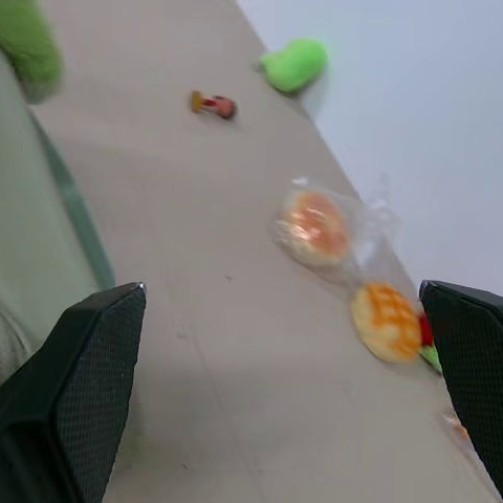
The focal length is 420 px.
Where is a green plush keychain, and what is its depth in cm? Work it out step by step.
Position in the image: (292, 67)
Edges: (268, 79), (324, 50)
Span in pixels = sqrt((324 - 268)^2 + (79 - 50)^2) = 63 px
Actual span: about 10.2 cm
Distance = focal length * actual span / span in pixels = 420 * 10.2 / 63 = 68.0 cm
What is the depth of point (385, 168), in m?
0.605
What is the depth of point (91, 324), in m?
0.073
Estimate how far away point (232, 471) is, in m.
0.274
